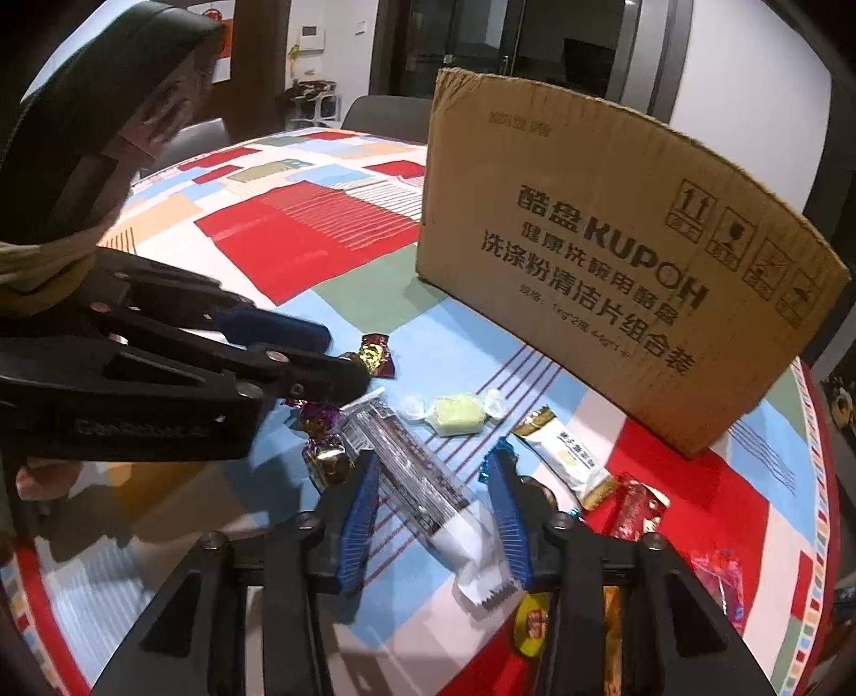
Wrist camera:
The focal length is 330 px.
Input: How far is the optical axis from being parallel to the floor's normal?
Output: 45°
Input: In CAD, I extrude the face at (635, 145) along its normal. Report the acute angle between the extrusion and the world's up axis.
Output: 89°
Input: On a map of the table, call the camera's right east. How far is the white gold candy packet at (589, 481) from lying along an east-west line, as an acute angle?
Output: 57°
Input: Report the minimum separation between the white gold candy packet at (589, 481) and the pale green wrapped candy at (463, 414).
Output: 0.017m
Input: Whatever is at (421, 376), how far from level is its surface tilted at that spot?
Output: 0°
